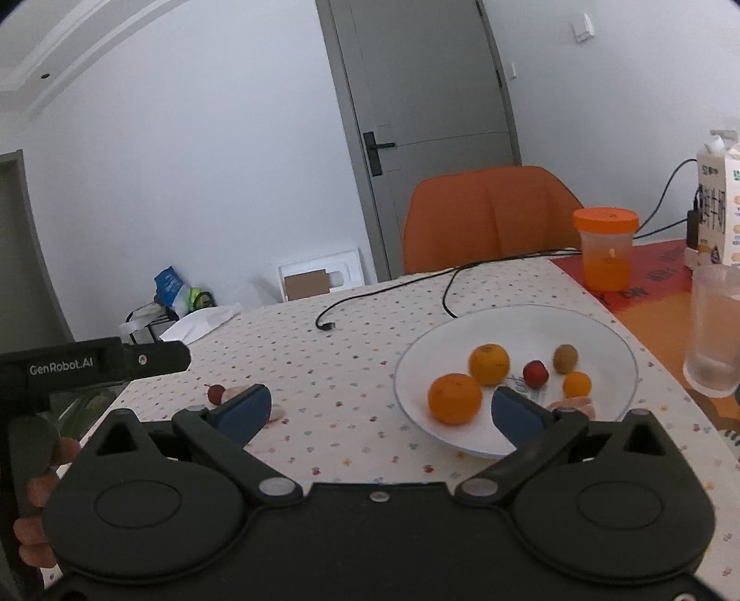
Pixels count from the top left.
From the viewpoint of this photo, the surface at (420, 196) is 0.77 m away.
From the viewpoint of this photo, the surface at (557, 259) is 0.55 m away.
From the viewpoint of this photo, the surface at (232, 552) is 0.04 m away.
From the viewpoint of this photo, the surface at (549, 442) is 0.07 m away.
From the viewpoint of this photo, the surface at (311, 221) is 1.75 m away.
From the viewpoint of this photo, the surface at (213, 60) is 1.38 m away.
